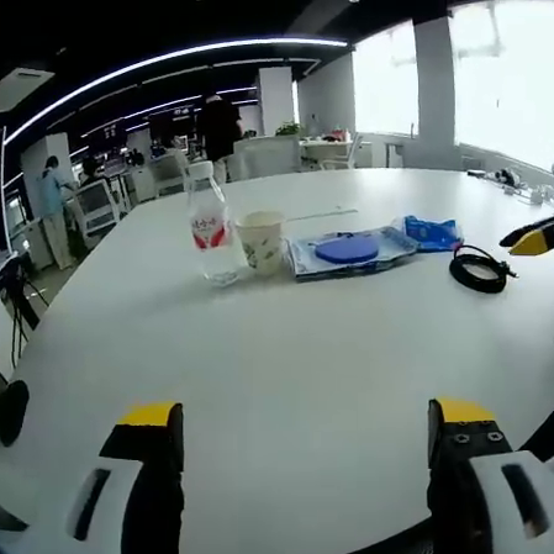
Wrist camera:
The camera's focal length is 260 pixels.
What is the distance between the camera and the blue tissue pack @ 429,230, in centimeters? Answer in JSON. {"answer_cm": 45.3}
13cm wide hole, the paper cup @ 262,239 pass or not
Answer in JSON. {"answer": true}
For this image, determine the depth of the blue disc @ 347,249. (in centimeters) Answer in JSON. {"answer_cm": 41.4}
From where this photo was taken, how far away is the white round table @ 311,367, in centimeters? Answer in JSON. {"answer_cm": 24.6}
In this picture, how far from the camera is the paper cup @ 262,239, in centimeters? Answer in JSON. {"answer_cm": 34.7}
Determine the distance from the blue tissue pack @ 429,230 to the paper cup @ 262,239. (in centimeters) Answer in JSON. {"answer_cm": 32.1}
